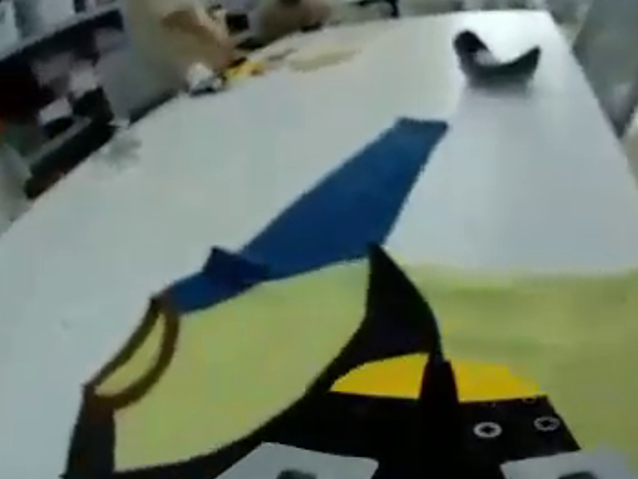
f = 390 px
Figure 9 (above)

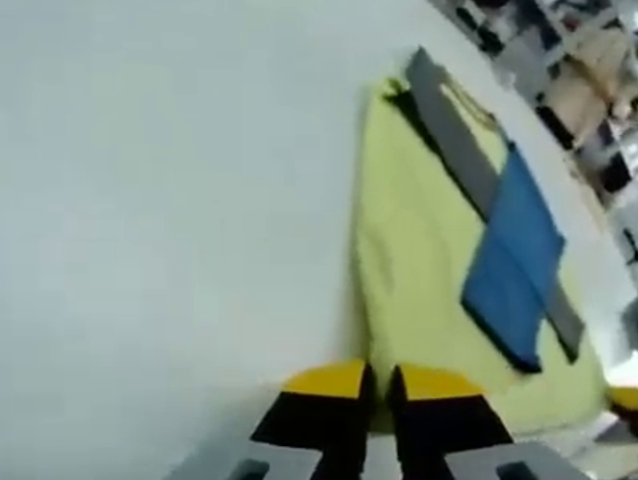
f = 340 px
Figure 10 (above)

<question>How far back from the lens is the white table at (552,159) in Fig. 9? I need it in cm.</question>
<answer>39.5cm.</answer>
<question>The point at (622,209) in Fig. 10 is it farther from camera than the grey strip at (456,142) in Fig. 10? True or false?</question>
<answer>True.</answer>
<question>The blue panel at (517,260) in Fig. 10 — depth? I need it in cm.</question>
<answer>25.5cm.</answer>
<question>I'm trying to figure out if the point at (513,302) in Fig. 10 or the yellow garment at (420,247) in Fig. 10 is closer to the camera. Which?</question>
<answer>The yellow garment at (420,247) in Fig. 10.</answer>
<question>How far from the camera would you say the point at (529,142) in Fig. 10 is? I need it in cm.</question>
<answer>64.1cm.</answer>
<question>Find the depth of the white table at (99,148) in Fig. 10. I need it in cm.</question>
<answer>10.8cm.</answer>
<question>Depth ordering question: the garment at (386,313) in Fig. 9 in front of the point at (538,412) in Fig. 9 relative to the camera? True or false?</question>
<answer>False.</answer>
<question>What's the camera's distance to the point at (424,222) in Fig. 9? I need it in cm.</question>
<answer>37.5cm.</answer>
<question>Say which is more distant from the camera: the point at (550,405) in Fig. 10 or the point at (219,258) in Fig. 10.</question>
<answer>The point at (550,405) in Fig. 10.</answer>
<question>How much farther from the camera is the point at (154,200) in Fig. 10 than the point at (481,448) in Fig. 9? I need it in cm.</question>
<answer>5.2cm.</answer>
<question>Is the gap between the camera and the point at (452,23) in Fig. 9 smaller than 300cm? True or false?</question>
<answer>True.</answer>
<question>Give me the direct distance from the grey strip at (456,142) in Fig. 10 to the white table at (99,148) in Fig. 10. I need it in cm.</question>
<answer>28.6cm.</answer>
